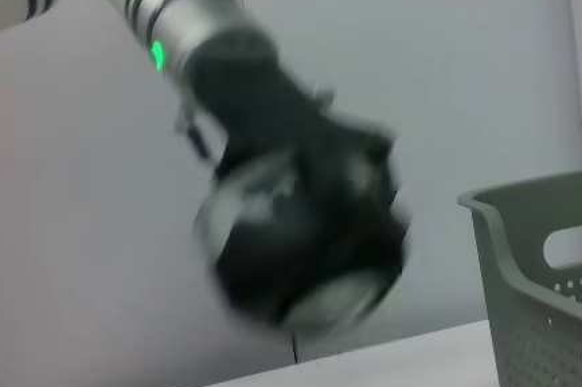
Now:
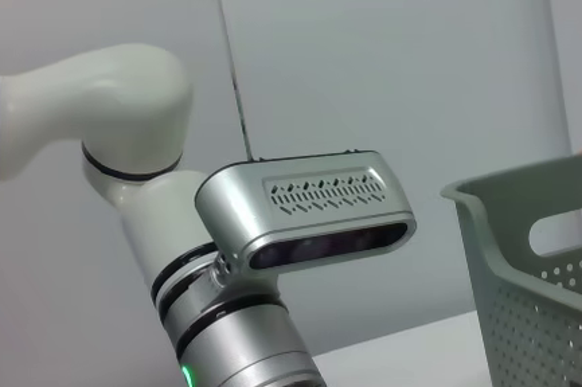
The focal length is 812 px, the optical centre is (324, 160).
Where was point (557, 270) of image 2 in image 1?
[570, 283]
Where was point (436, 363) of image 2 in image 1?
[443, 370]
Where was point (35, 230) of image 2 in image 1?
[50, 220]
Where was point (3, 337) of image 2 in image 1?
[13, 325]
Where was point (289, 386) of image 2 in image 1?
moved
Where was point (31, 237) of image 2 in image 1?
[46, 227]
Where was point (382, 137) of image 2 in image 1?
[398, 142]
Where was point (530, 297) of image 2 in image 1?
[543, 309]
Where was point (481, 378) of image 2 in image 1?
out of view
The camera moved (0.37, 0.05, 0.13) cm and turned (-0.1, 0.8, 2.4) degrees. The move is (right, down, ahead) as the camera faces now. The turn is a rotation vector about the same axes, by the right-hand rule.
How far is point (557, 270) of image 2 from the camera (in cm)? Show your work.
Same point in image 1: (570, 283)
Lens distortion: small
With the camera's turn undone = (570, 283) rotated by (0.1, -0.8, -2.4) degrees = (562, 271)
Parallax in x = 562 - 557 = 5 px, too small to triangulate
Estimated depth ≈ 56.0 cm
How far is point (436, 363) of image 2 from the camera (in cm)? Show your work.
Same point in image 1: (443, 370)
Lens distortion: small
With the camera's turn undone = (443, 370) rotated by (0.1, -0.8, -2.4) degrees = (440, 363)
Parallax in x = 440 - 436 = 4 px, too small to triangulate
Estimated depth ≈ 74.7 cm
